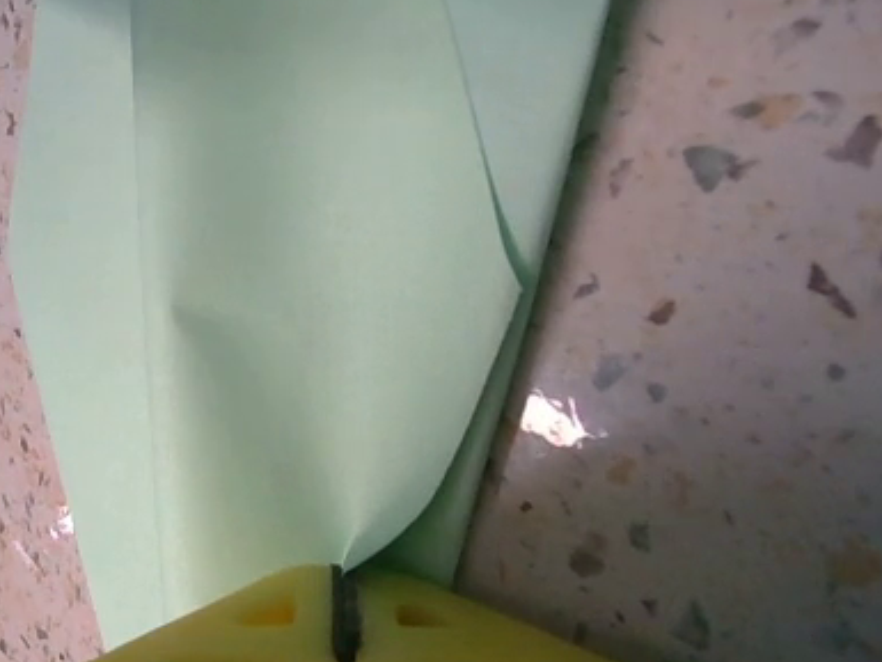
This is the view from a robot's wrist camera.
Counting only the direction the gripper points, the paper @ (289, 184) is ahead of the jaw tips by 1.8 cm.
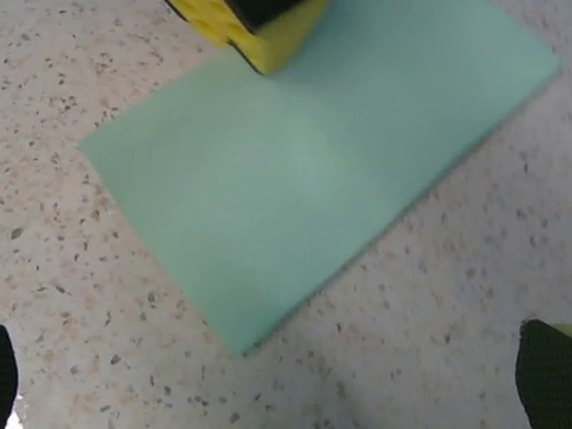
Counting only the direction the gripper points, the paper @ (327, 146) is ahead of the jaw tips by 13.9 cm.
